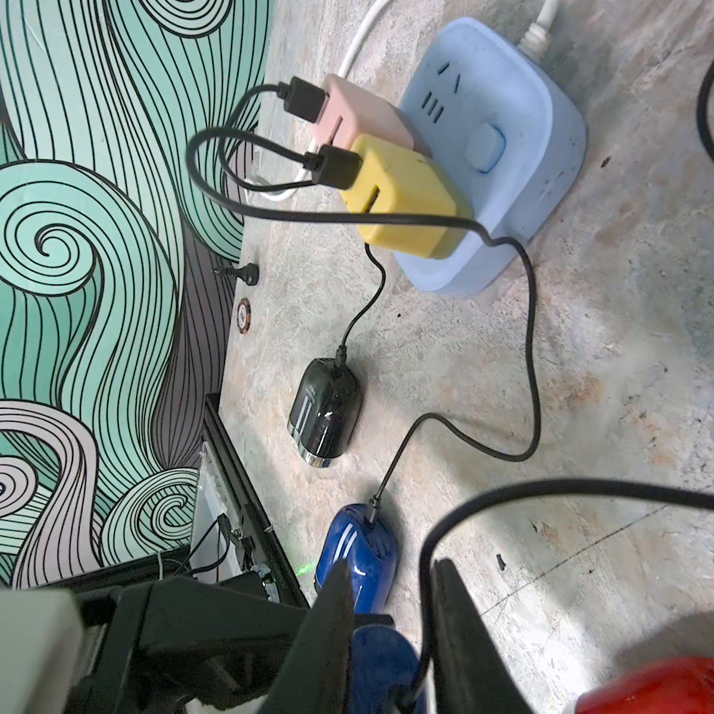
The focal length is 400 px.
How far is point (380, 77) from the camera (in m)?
0.27
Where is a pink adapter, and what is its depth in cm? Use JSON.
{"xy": [354, 117], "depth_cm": 16.2}
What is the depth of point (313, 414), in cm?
28.0
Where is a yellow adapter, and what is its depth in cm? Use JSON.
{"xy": [399, 197], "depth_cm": 15.0}
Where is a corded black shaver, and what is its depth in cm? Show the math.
Pixel: (325, 415)
Opposite edges: (309, 464), (346, 348)
Apparent size = √((346 - 309)² + (464 - 348)²) = 122 px
True size ≈ 8.3 cm
Depth = focal length · true size / apparent size = 400 · 8.3 / 122 = 27.2 cm
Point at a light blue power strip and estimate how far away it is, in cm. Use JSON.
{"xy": [488, 156], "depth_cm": 16.2}
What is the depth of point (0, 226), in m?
0.40
